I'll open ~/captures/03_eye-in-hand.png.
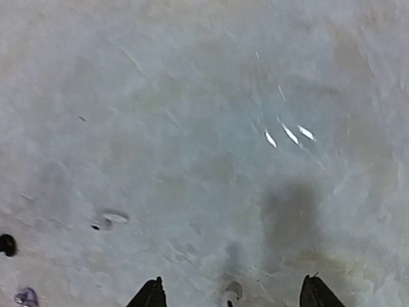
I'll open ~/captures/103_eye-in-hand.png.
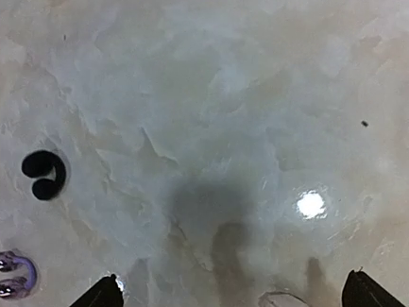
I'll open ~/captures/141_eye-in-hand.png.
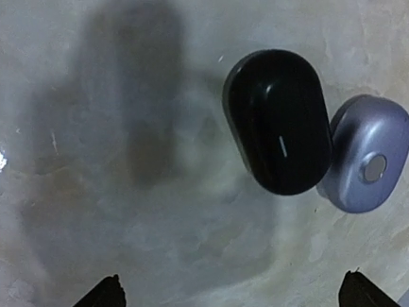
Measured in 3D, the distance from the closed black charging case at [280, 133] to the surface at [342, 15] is 6.8 cm.
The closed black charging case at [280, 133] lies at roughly 11.9 cm from the camera.
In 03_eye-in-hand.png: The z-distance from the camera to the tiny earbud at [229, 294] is 24.2 cm.
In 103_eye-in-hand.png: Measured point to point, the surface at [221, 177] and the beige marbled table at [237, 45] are 6.9 cm apart.
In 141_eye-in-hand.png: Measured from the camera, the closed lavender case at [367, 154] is 13.8 cm away.
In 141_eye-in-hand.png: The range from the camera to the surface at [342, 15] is 13.1 cm.
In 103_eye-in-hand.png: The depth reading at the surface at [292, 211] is 14.3 cm.
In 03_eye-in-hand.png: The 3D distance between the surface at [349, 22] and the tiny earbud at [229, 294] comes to 24.1 cm.
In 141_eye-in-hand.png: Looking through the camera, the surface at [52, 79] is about 11.1 cm away.
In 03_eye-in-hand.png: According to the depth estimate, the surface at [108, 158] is 27.6 cm from the camera.
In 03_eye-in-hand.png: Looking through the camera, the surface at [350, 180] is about 22.3 cm away.
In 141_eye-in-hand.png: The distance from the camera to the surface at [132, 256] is 15.6 cm.
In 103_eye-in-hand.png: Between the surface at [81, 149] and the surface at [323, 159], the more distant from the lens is the surface at [81, 149].
